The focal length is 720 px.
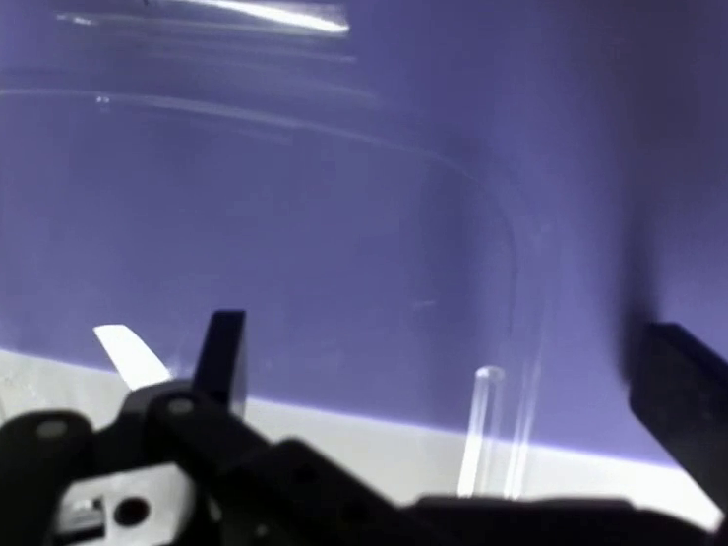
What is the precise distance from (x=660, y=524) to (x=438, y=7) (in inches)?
5.40

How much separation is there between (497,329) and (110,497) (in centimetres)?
10.6

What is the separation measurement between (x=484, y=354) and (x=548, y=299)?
0.069 ft

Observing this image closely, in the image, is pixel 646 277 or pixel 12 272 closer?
pixel 646 277

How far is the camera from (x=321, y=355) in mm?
201

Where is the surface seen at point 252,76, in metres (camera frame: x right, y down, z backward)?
(-0.032, -0.057, -0.206)

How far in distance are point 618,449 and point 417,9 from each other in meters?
0.120

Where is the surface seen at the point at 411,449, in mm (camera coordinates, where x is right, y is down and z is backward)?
(12, 46, -193)

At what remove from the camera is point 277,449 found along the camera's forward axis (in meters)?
0.098

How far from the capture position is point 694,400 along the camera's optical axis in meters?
0.141

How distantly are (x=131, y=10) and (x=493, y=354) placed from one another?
0.151m

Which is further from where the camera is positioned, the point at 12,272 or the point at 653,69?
the point at 12,272

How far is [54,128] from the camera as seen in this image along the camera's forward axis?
0.231m

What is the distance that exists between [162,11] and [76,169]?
0.058 meters

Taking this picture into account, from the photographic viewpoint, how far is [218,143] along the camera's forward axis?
0.210m

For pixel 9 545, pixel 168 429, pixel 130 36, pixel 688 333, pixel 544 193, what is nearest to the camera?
pixel 9 545

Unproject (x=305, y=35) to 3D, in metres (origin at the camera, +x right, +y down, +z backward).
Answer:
(-0.016, -0.066, -0.200)

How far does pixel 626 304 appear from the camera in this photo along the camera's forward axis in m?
0.175

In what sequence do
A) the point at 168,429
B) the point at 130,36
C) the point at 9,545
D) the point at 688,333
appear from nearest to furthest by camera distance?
the point at 9,545
the point at 168,429
the point at 688,333
the point at 130,36

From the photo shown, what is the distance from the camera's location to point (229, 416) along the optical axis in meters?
0.113

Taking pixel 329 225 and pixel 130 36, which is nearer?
pixel 329 225

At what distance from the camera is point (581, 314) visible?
0.584 ft

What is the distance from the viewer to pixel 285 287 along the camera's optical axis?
0.204m
